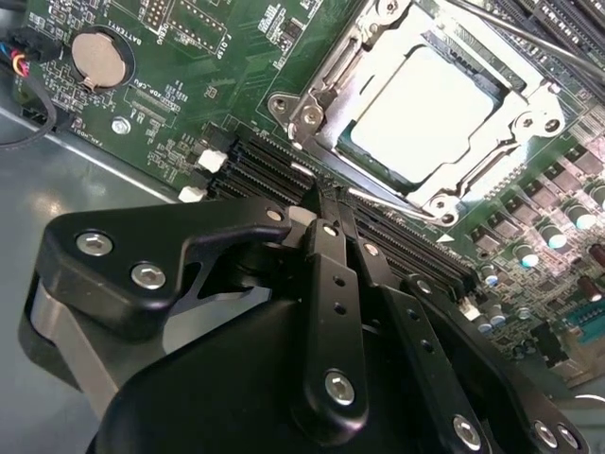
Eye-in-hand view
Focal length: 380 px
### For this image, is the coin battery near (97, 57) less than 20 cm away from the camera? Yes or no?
yes

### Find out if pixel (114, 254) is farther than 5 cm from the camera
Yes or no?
yes

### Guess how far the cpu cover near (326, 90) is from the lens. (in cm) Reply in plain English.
Close to 14.1 cm.

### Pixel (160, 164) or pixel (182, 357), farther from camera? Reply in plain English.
Pixel (160, 164) lies farther out.

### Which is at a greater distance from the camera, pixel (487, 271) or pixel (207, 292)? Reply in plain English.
Pixel (487, 271) is further away.

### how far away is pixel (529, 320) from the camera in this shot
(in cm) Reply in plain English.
The camera is 21.5 cm from pixel (529, 320).

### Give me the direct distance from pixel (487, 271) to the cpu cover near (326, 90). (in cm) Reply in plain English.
The distance is about 12.3 cm.

